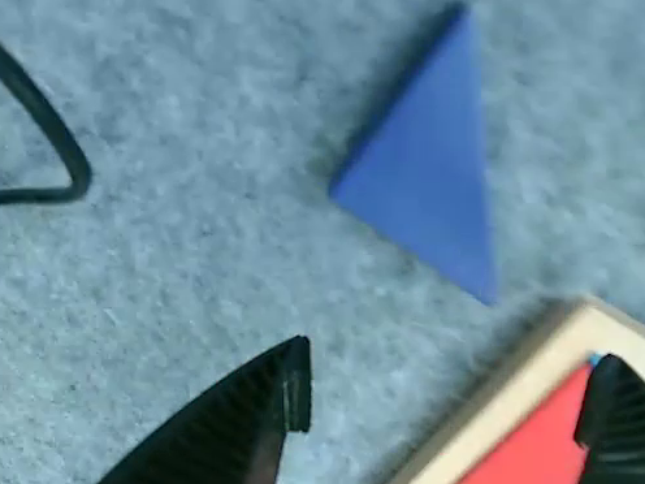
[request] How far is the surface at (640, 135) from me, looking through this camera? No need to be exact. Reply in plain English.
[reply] The range from the camera to the surface at (640, 135) is 5 in.
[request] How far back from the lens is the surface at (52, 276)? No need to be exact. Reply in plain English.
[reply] The depth of the surface at (52, 276) is 6 in.
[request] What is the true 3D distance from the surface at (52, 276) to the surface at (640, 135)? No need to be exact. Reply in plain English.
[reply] Going straight from the surface at (52, 276) to the surface at (640, 135) covers 6 in.
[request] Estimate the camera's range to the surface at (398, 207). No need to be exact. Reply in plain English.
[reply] The surface at (398, 207) appears at a camera distance of 5 in.
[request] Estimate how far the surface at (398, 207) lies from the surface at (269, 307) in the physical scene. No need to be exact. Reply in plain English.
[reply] The real-world distance between the surface at (269, 307) and the surface at (398, 207) is approximately 2 in.
